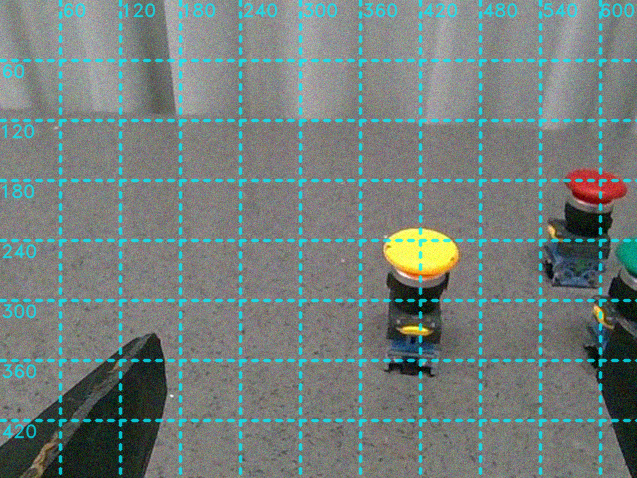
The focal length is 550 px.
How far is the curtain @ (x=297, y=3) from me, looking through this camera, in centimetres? Looking through the camera, the curtain @ (x=297, y=3) is about 62.7cm away.
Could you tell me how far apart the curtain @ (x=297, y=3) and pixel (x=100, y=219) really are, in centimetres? The distance of the curtain @ (x=297, y=3) from pixel (x=100, y=219) is about 34.1cm.
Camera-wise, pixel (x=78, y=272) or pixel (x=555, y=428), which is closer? Depth-wise, of pixel (x=78, y=272) and pixel (x=555, y=428), the nearer is pixel (x=555, y=428).
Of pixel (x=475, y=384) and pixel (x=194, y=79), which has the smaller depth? Out of pixel (x=475, y=384) and pixel (x=194, y=79), closest to the camera is pixel (x=475, y=384).
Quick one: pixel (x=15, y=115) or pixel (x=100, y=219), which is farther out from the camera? From the camera's viewpoint, the farther of pixel (x=100, y=219) and pixel (x=15, y=115) is pixel (x=15, y=115).
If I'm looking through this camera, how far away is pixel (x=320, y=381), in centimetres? Looking through the camera, pixel (x=320, y=381) is about 30.4cm away.
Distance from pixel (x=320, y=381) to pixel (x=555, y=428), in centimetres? As the crow flies, pixel (x=555, y=428) to pixel (x=320, y=381) is 12.3cm.
